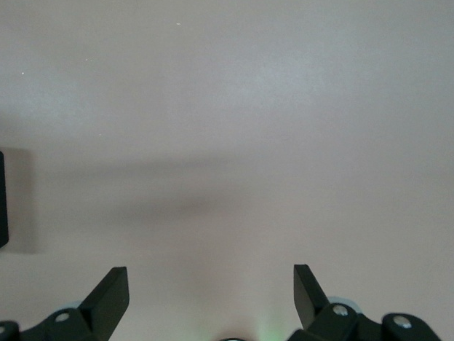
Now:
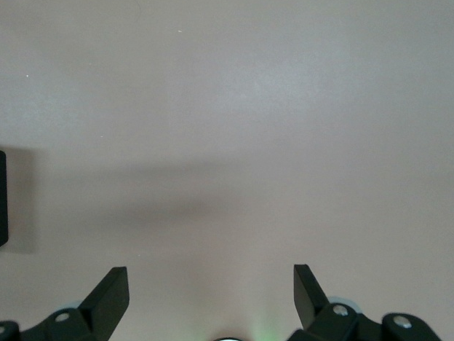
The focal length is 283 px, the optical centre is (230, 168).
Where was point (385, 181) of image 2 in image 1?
[394, 178]
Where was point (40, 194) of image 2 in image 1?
[39, 194]
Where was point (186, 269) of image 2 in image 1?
[189, 269]
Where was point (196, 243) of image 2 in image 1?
[199, 243]
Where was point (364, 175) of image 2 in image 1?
[372, 171]
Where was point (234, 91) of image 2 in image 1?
[236, 86]
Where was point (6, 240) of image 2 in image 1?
[7, 241]
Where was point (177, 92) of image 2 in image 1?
[176, 87]
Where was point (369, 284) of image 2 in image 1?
[377, 284]
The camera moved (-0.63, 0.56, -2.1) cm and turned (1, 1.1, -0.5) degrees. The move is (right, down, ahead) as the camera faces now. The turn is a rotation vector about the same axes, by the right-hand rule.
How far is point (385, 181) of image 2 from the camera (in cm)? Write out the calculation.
In image 1: (394, 178)
Lens distortion: small
With the camera's turn undone = (394, 178) rotated by (-1, -1.1, 0.5) degrees = (387, 184)
Disparity in y = 184 − 181 = 3 px, too small to triangulate
Estimated depth ≈ 63.6 cm
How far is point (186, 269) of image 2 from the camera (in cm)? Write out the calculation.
In image 1: (189, 269)
Lens distortion: small
With the camera's turn undone = (189, 269) rotated by (-1, -1.1, 0.5) degrees = (182, 275)
Disparity in y = 275 − 269 = 6 px, too small to triangulate
Estimated depth ≈ 67.9 cm
